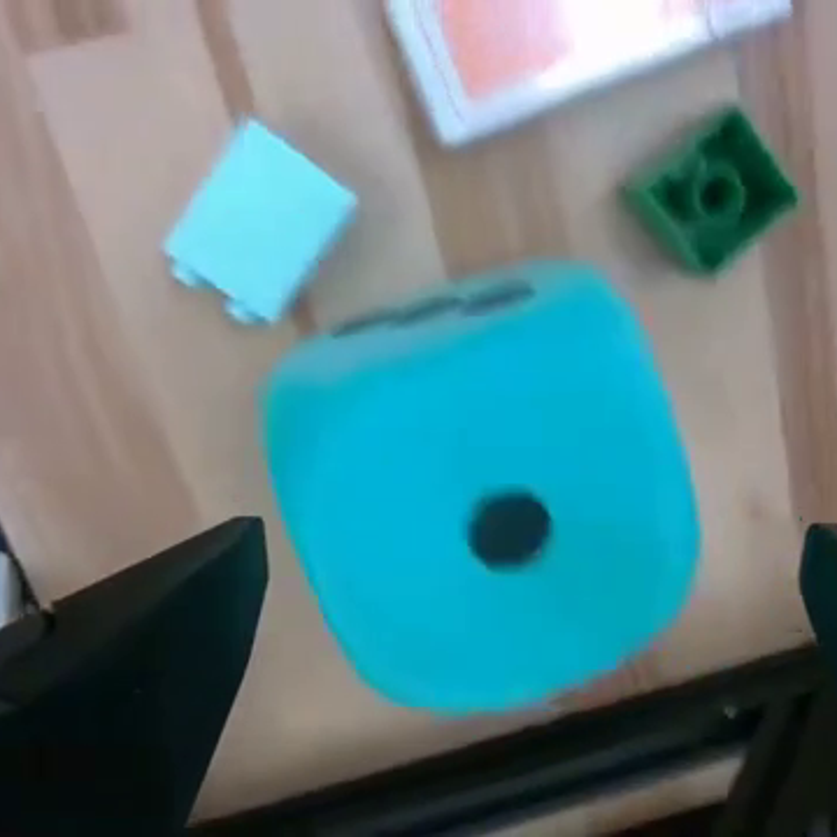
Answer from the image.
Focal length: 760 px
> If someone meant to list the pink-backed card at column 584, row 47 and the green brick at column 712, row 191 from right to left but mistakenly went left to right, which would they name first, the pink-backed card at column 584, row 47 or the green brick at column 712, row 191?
the pink-backed card
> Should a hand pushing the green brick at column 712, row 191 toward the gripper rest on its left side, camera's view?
no
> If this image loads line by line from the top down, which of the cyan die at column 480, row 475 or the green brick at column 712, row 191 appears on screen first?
the green brick
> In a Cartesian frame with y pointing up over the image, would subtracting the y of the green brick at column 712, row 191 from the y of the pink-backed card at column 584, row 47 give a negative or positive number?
positive
